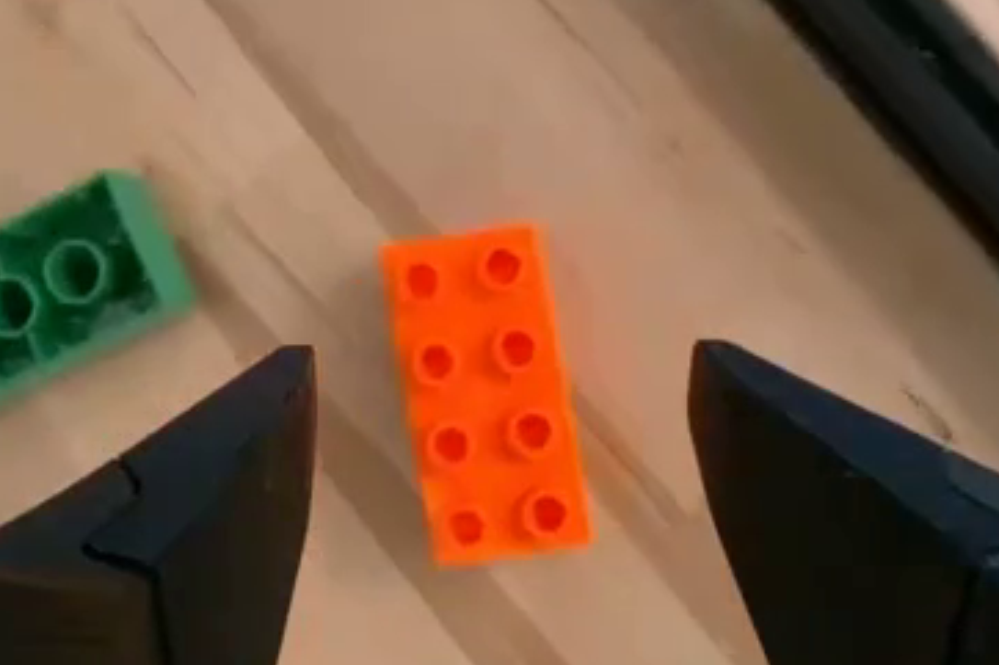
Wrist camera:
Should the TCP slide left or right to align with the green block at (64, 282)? left
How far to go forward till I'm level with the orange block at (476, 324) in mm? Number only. 63
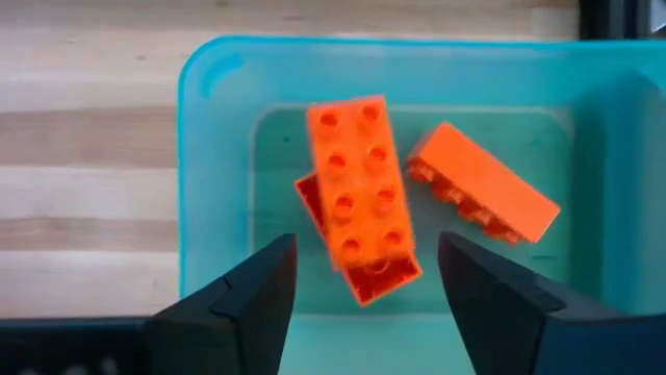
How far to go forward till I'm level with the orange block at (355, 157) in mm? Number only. 21
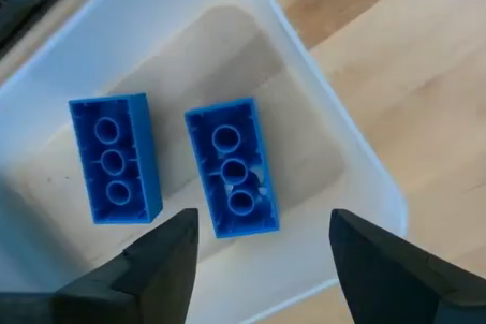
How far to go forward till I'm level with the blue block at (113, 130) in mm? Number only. 73
